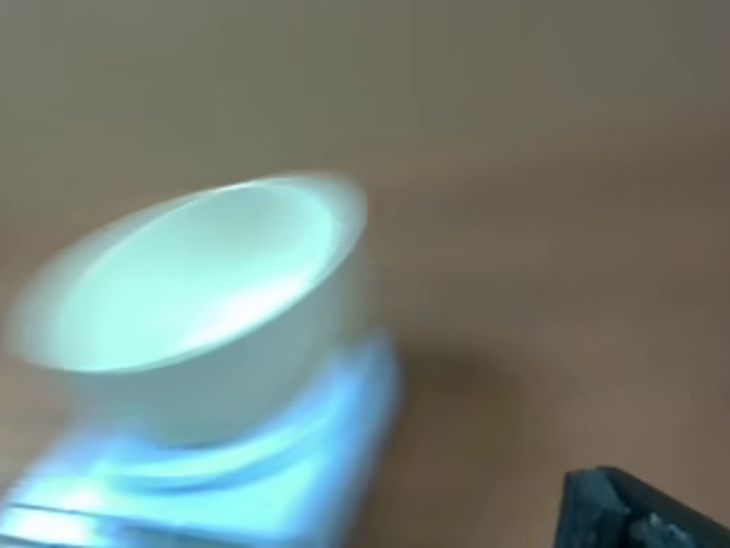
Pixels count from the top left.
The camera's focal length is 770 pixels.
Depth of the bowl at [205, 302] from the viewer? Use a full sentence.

The range from the camera to the bowl at [205, 302] is 43.6 cm.

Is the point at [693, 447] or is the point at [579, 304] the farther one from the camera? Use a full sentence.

Measured from the camera, the farther of the point at [693, 447] and the point at [579, 304] is the point at [579, 304].

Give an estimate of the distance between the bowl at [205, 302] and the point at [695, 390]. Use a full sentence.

Measured point to point, the bowl at [205, 302] and the point at [695, 390] are 24.5 cm apart.

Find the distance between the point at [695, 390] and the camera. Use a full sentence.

The camera is separated from the point at [695, 390] by 38.9 cm.

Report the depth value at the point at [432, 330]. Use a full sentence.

From where the picture was taken, the point at [432, 330] is about 46.6 cm away.

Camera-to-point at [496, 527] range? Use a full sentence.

From the viewpoint of this photo, the point at [496, 527] is 33.9 cm away.

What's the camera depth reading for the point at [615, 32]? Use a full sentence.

The point at [615, 32] lies at roughly 56.8 cm from the camera.

